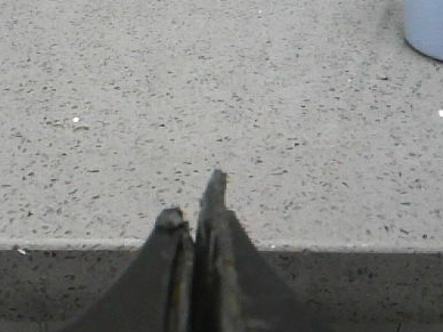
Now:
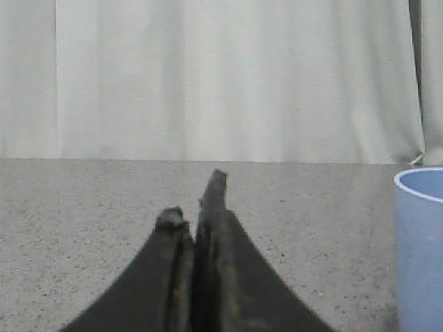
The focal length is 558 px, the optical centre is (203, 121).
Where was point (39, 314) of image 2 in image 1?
[5, 3]
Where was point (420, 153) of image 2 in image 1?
out of view
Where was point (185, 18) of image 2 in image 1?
out of view
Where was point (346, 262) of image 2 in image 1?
out of view
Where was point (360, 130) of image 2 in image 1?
out of view
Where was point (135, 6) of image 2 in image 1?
out of view
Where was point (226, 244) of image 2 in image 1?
on the gripper
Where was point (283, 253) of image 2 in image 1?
out of view
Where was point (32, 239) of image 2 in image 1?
out of view
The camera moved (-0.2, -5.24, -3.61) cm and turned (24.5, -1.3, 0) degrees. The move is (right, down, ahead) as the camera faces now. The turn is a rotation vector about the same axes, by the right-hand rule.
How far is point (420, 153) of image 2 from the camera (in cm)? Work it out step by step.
In image 1: out of view, so can't triangulate
Estimated depth ≈ 80.7 cm
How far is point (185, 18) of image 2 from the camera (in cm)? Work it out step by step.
In image 1: out of view, so can't triangulate
Estimated depth ≈ 79.3 cm
